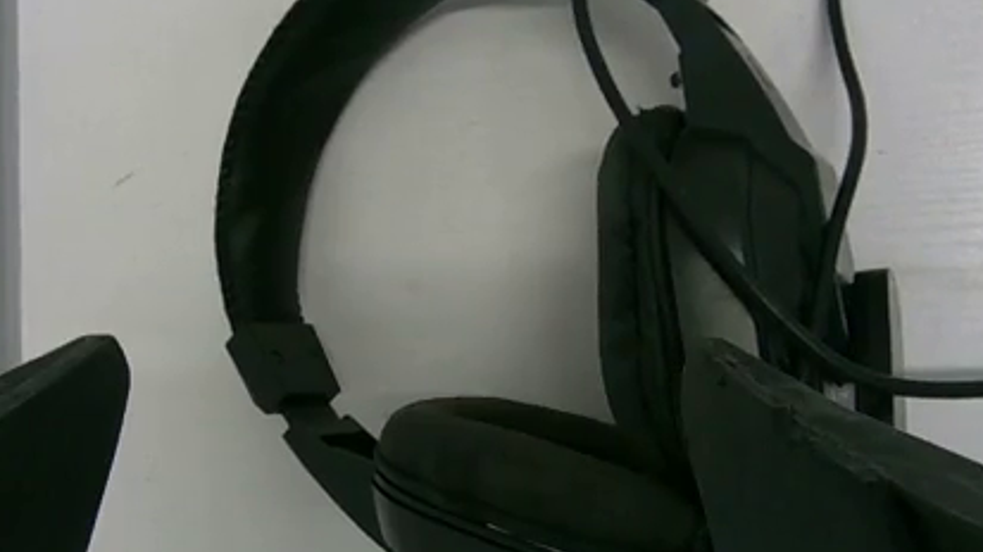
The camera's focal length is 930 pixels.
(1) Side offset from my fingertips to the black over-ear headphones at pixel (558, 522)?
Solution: right 2.9 cm
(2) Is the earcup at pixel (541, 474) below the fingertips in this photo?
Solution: yes
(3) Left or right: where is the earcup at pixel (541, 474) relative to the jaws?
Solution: right
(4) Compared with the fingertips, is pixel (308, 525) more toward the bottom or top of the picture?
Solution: bottom
